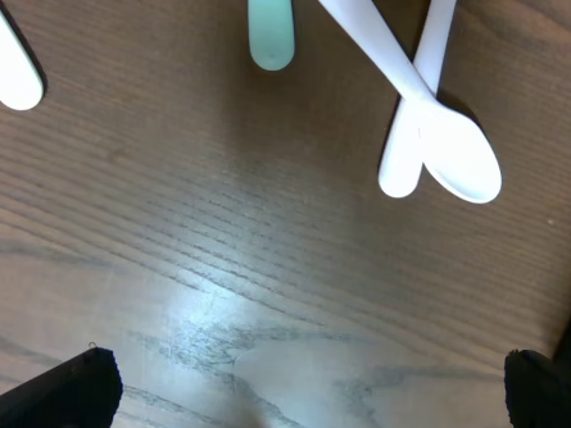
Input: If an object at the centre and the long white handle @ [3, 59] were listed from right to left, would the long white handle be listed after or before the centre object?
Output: after
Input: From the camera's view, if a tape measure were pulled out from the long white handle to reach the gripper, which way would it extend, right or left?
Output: right
